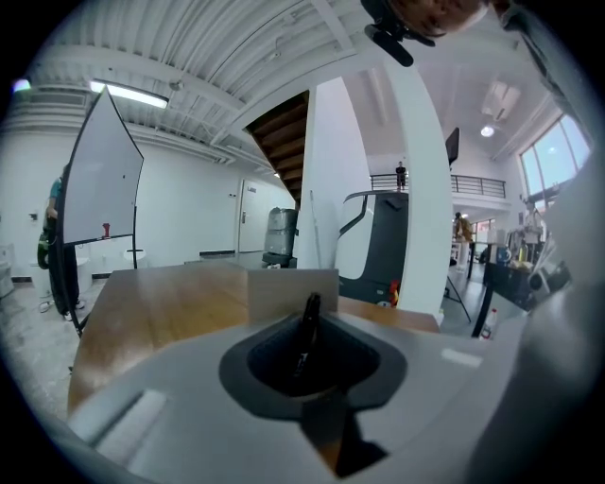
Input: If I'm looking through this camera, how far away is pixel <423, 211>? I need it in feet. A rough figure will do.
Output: 2
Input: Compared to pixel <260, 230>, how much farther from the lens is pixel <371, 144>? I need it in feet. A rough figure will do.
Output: 3
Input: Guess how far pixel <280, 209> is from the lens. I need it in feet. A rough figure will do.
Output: 8
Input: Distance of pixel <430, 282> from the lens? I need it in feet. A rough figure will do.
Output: 2
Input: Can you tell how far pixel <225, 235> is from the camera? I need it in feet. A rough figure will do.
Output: 10
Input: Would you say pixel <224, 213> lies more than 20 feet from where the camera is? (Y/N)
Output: N
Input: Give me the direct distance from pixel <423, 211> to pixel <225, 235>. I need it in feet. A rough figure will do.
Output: 12
